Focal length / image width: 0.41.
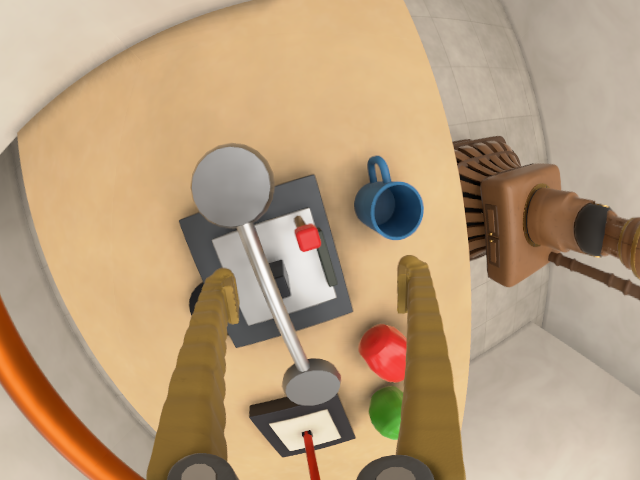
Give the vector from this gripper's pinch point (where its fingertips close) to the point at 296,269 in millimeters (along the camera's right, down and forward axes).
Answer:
(-29, 2, 132)

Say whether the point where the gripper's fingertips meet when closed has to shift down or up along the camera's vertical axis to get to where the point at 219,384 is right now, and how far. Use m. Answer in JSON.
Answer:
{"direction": "down", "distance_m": 0.027}

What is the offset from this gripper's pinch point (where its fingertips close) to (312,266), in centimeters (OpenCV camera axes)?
(-0.7, -0.2, 13.5)

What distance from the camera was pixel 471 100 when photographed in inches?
48.97

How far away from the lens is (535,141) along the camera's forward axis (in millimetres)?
1383

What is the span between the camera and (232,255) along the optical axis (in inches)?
13.53

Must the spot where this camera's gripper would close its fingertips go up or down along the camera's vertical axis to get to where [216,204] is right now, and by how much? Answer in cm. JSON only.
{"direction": "up", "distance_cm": 6.9}

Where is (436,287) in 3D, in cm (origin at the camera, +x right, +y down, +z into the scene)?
(21.5, 8.8, 45.3)

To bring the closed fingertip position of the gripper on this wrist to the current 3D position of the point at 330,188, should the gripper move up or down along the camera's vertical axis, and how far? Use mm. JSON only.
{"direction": "up", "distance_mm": 113}

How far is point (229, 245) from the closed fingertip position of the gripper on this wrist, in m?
0.164

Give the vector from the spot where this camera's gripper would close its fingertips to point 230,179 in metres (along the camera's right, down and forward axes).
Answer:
(-0.071, -0.089, -0.023)

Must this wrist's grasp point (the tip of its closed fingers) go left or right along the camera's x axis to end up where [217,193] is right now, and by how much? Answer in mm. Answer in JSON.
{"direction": "left", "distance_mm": 83}

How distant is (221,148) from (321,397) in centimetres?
30.4

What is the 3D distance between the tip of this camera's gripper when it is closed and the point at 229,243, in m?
0.164

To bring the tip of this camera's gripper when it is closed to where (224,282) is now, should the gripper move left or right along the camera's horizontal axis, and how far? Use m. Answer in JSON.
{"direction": "left", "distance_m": 0.073}

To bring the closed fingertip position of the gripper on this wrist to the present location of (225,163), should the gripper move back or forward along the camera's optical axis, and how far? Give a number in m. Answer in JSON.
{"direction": "back", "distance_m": 0.028}

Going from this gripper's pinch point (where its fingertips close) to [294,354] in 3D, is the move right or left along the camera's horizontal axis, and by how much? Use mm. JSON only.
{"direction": "left", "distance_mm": 25}

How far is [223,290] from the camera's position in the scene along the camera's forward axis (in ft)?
0.619
